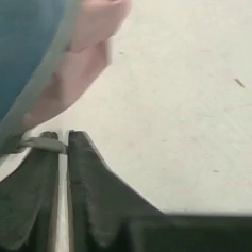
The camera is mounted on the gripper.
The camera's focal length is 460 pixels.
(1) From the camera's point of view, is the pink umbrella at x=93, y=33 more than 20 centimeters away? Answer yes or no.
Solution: no
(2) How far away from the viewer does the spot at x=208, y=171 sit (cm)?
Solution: 42.0 centimeters
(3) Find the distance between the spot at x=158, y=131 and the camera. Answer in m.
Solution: 0.441 meters
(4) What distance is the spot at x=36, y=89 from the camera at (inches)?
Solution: 3.9 inches
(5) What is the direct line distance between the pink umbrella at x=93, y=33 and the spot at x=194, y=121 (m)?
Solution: 0.348 meters
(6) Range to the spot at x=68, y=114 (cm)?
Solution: 44.8 centimeters
